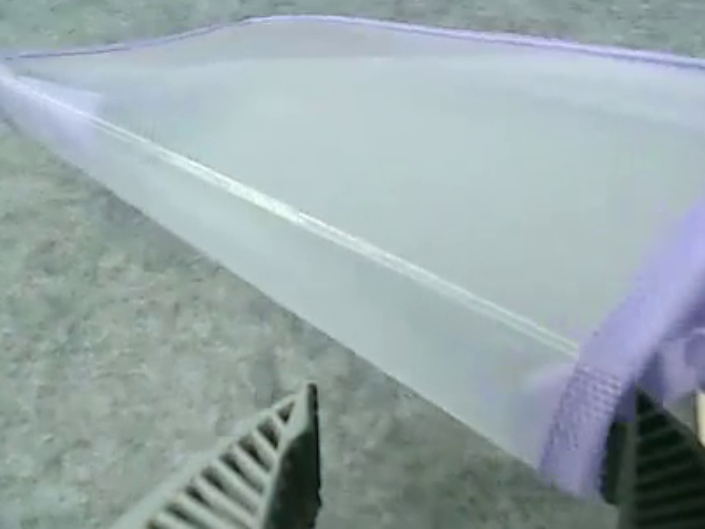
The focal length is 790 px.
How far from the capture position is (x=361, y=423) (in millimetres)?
225

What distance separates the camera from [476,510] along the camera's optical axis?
0.694 ft

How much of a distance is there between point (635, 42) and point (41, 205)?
0.779ft

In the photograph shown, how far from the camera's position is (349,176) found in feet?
0.700

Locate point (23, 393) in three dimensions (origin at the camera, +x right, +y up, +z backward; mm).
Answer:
(-93, -36, -227)

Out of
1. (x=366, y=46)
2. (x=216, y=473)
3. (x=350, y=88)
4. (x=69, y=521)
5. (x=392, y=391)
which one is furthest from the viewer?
(x=366, y=46)

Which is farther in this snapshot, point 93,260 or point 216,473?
point 93,260

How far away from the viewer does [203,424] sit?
223mm

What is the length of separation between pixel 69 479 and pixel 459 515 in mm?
105

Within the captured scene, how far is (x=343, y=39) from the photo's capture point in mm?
285

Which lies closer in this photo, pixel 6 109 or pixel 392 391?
pixel 392 391

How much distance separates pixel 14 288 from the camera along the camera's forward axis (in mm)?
247

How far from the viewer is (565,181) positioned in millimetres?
200

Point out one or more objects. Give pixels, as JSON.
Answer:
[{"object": "pouch", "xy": [401, 212]}]

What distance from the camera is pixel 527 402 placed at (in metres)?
0.127

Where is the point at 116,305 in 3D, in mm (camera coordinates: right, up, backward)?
(-72, -13, -244)

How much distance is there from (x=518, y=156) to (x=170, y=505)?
0.142 m
